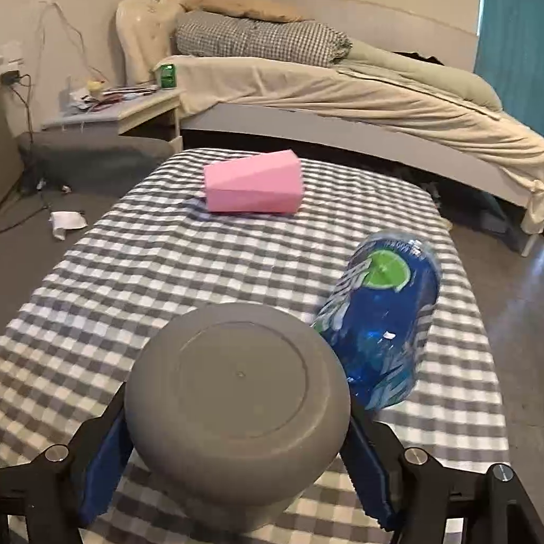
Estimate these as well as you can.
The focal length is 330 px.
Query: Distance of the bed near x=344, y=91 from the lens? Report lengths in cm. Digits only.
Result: 106.5
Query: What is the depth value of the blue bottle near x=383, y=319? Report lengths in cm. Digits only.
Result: 15.3
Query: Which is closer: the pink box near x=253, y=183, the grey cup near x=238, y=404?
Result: grey cup
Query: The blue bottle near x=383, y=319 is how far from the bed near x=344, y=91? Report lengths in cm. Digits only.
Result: 130.6
